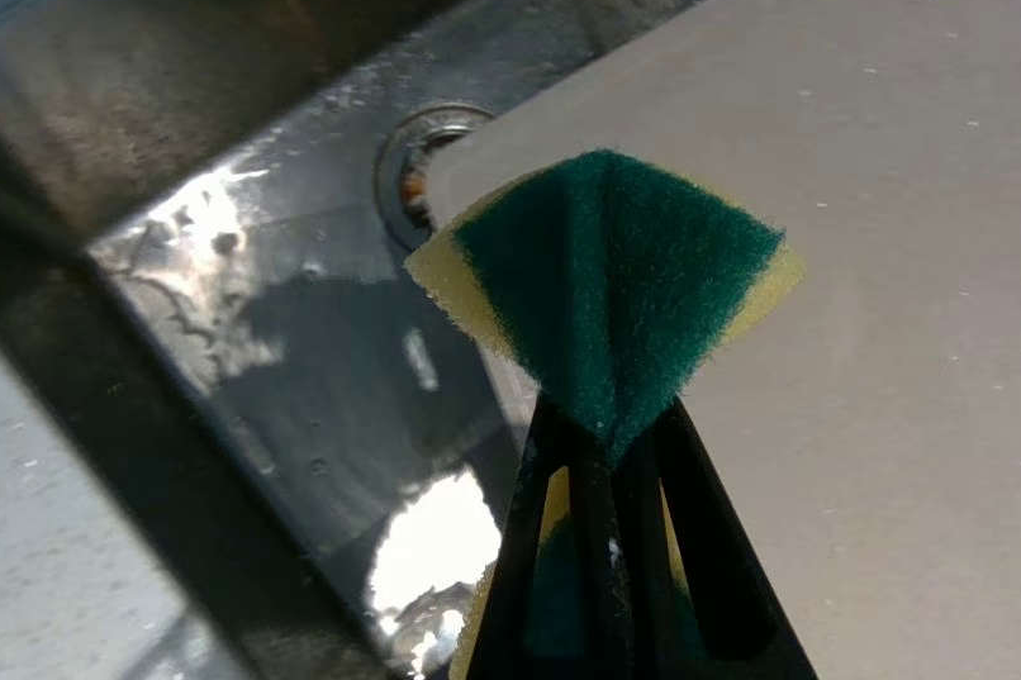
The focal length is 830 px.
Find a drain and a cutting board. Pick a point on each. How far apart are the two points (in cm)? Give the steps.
Drain: pixel (400, 207), depth ≈ 59.5 cm
Cutting board: pixel (1020, 422), depth ≈ 24.3 cm
Gap in the image plane ≈ 28.8 cm
Depth gap = 59.5 - 24.3 = 35.2 cm
Total distance = √(gap in the image plane² + depth gap²) = √(28.8² + 35.2²) = 45.5 cm
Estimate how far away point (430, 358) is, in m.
0.587
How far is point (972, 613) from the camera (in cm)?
25.8
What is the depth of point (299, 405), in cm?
57.5
